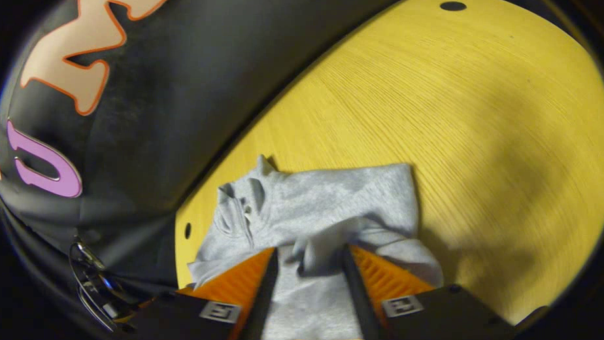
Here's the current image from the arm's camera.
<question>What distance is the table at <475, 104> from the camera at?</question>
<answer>166 mm</answer>
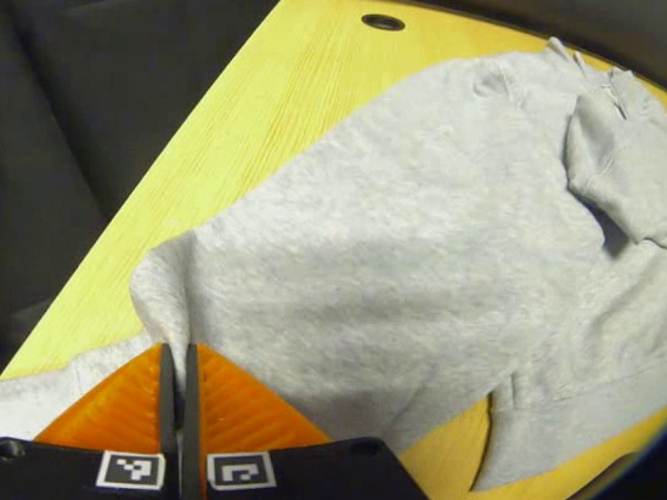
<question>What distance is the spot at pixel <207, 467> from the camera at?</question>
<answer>72 mm</answer>
